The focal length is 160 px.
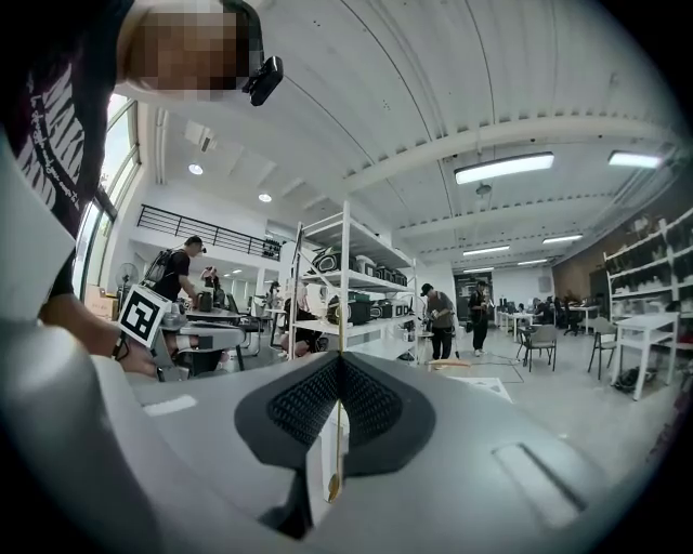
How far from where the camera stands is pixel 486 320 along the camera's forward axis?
2875 millimetres

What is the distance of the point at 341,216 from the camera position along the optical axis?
1.315m

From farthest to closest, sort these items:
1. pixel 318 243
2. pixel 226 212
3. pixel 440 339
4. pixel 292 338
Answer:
1. pixel 226 212
2. pixel 440 339
3. pixel 318 243
4. pixel 292 338

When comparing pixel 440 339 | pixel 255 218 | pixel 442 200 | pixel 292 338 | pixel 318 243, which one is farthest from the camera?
pixel 255 218

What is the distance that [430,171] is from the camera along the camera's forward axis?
1802 mm

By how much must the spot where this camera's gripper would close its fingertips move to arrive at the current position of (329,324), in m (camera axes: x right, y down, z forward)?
(-0.117, 0.375, 1.230)

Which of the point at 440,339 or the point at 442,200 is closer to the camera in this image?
the point at 442,200

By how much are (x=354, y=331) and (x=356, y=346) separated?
1.036 m

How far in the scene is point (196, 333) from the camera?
0.181m

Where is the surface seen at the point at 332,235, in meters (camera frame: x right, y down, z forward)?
(-0.107, -0.354, 1.501)

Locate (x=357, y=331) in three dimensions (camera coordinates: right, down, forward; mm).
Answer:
(98, 427, 1152)

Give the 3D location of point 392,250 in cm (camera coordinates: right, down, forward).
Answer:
(56.3, -26.7, 186.6)

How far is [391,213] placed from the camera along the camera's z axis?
2.935 m

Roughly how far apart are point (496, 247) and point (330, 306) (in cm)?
417.2

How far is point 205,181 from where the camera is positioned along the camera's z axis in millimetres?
4170

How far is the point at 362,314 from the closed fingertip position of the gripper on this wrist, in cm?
127.5

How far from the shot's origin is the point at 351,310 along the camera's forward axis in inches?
50.19

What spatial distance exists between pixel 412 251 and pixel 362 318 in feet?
12.114

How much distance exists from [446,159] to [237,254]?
6.792 meters

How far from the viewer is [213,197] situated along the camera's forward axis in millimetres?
4819

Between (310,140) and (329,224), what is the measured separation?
3.521 ft

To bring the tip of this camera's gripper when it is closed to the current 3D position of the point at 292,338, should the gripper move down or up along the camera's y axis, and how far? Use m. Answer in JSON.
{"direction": "down", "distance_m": 0.518}

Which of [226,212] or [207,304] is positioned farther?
[226,212]

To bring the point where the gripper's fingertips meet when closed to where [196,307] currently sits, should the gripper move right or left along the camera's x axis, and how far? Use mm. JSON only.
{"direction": "left", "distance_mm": 1590}

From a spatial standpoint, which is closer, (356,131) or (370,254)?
(356,131)

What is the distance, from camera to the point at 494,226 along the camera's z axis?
2.854 meters

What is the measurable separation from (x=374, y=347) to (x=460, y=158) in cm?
261.2
